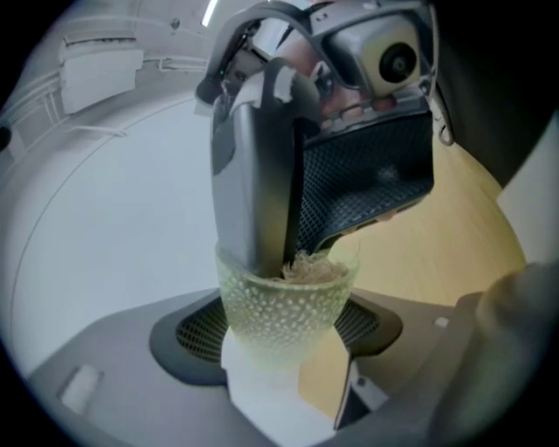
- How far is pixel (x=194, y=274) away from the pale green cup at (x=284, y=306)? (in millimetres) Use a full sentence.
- The direct distance between pixel (x=194, y=274) and the pale green cup at (x=284, y=306) works out to 427 millimetres.
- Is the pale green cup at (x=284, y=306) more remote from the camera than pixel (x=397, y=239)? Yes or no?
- no
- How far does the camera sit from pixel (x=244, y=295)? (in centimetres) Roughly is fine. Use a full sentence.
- The camera sees pixel (x=244, y=295) at a depth of 7 centimetres.
